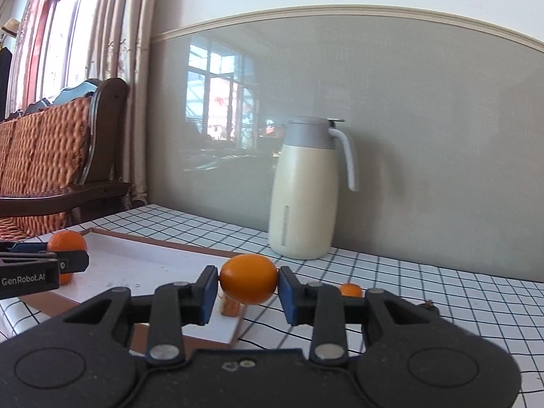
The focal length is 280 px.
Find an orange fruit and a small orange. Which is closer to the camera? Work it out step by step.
Orange fruit: at (247, 277), depth ≈ 13.1 cm
Small orange: at (65, 239), depth ≈ 20.8 cm
Compare the depths: 13.1 < 20.8
Closer to the camera: orange fruit
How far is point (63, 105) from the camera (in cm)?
83.0
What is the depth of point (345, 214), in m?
0.615
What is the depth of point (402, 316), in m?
0.073
